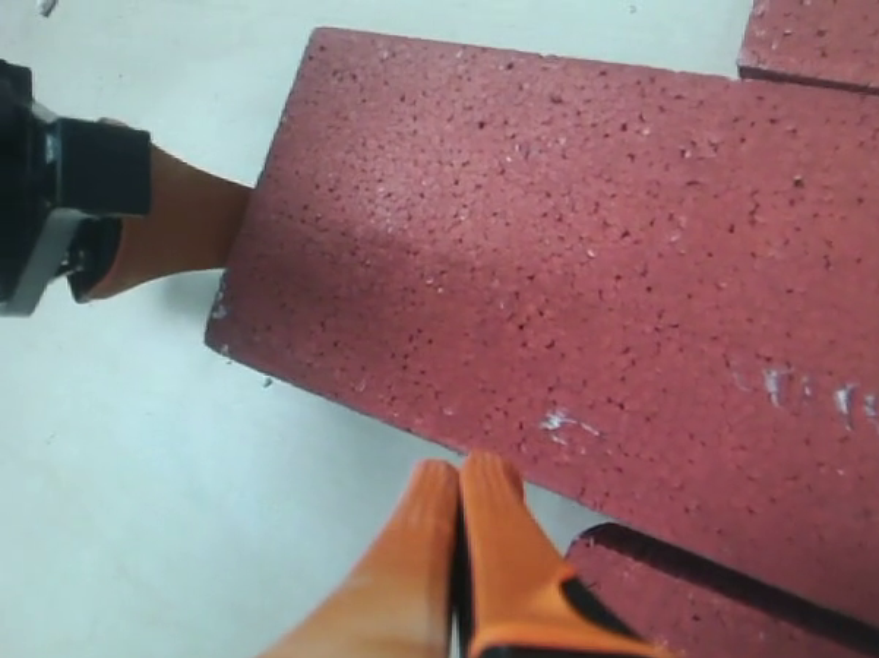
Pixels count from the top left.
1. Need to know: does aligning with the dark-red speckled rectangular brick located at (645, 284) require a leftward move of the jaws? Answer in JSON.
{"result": false}
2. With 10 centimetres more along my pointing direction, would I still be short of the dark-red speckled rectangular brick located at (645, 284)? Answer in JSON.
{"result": false}
